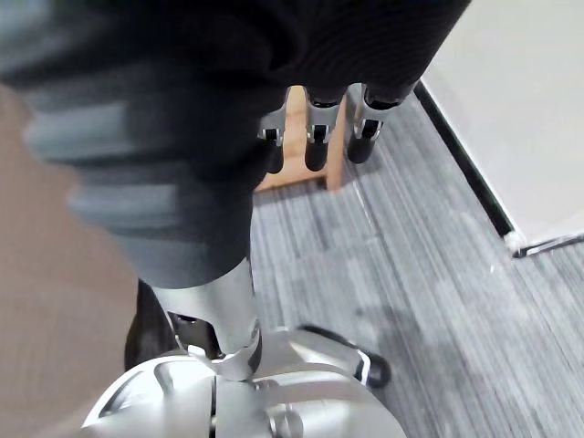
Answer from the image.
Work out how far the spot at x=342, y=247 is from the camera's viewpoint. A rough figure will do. 66 centimetres
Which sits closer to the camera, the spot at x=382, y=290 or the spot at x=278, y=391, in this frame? the spot at x=278, y=391
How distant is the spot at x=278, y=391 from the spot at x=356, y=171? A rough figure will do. 70 centimetres
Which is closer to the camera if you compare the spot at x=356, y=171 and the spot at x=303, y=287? the spot at x=303, y=287
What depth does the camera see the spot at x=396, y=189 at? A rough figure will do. 71 centimetres
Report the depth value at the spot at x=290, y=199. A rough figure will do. 74 centimetres
